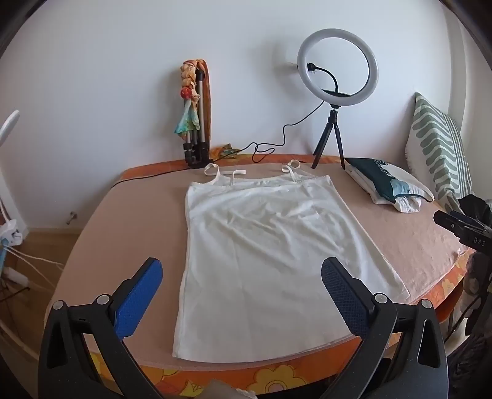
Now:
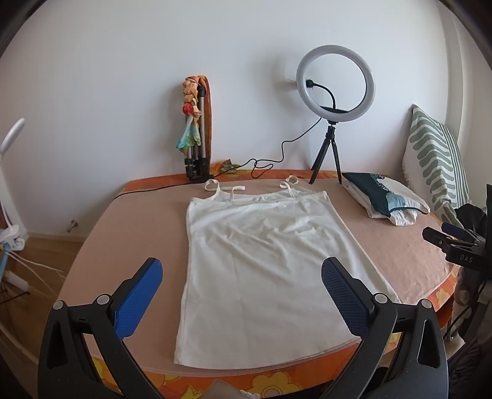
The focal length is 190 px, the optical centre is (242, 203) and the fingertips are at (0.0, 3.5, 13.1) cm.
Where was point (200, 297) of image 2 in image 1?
[200, 286]
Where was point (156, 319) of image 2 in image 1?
[154, 310]
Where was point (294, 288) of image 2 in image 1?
[299, 275]
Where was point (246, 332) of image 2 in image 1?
[249, 322]
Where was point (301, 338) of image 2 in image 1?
[307, 328]
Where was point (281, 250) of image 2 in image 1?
[284, 235]
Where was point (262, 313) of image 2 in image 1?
[265, 301]
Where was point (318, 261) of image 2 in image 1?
[323, 246]
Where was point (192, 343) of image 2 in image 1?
[192, 335]
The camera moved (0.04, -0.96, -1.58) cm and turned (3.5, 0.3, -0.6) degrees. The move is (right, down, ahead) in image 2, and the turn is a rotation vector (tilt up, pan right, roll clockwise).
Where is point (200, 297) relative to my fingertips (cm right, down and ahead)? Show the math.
Same point in image 1: (200, 286)
Lens distortion: too large to triangulate
Estimated depth ≈ 25.3 cm
Right of the camera ≈ -6.2 cm
Down from the camera ≈ 14.1 cm
Offset = (right, down, depth) - fingertips = (-6.2, 14.1, 25.3) - (0.0, 3.5, 13.1) = (-6.2, 10.6, 12.2) cm
Is that point where the fingertips would close? no
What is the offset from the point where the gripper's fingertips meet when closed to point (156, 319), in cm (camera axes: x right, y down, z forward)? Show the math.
Same point in image 1: (154, 310)
Lens distortion: too large to triangulate
Estimated depth ≈ 22.1 cm
Right of the camera ≈ -12.6 cm
Down from the camera ≈ 17.2 cm
Offset = (right, down, depth) - fingertips = (-12.6, 17.2, 22.1) - (0.0, 3.5, 13.1) = (-12.6, 13.7, 9.0) cm
Is that point where the fingertips would close? no
